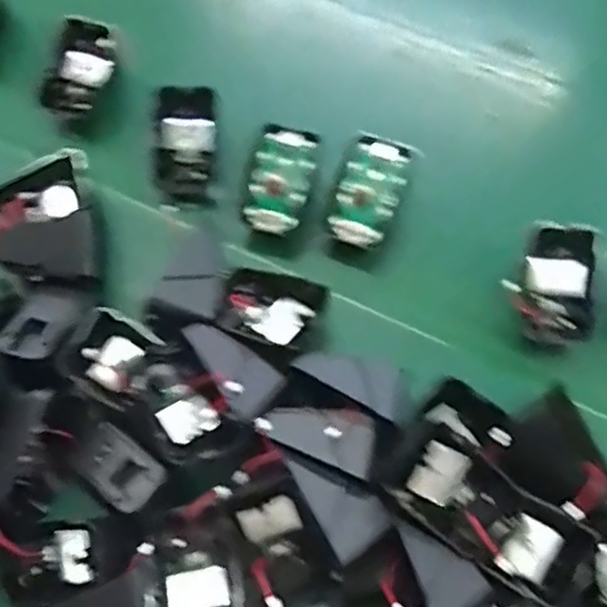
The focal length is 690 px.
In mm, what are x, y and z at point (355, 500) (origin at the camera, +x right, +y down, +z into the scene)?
(26, 100, 343)

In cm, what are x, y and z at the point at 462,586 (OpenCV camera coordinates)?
(7.8, 14.0, 33.3)

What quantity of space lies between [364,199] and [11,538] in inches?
11.22

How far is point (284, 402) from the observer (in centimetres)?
37.0

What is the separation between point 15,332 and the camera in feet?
1.27

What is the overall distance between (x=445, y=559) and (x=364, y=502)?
4.8cm

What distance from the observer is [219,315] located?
15.70 inches

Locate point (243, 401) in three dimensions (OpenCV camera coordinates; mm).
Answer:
(-32, 52, 362)

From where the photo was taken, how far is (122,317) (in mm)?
383

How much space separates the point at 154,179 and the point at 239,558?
0.26 m

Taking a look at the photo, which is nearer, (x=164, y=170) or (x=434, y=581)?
(x=434, y=581)

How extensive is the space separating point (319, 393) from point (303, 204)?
0.14 m

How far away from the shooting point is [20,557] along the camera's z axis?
0.35 m

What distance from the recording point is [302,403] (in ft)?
1.22

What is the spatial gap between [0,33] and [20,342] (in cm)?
26.6

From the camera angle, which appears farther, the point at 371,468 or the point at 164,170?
the point at 164,170

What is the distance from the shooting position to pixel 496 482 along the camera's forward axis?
34.3 cm

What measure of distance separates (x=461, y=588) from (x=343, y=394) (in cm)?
11.2

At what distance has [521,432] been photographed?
1.202 ft

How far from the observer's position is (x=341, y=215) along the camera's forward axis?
1.455 ft
